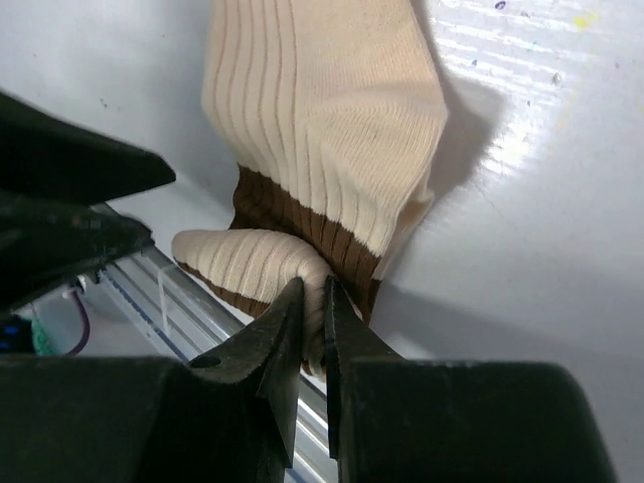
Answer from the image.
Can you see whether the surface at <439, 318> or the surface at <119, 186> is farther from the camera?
The surface at <119, 186>

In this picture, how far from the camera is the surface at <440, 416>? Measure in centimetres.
Roughly 3.1 cm

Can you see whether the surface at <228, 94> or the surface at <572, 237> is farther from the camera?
The surface at <228, 94>

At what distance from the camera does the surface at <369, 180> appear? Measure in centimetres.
Roughly 11.5 cm

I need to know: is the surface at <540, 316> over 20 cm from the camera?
Nope

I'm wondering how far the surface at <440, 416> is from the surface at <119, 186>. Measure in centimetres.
Roughly 16.0 cm

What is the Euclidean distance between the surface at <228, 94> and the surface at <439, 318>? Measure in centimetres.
Roughly 10.8 cm

